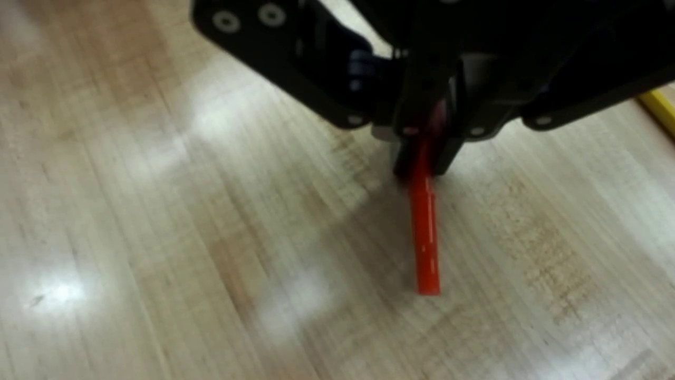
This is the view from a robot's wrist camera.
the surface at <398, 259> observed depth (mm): 144
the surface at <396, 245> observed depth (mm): 145
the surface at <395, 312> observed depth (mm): 138
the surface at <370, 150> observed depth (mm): 157
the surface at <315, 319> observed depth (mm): 138
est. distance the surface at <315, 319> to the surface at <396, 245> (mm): 40
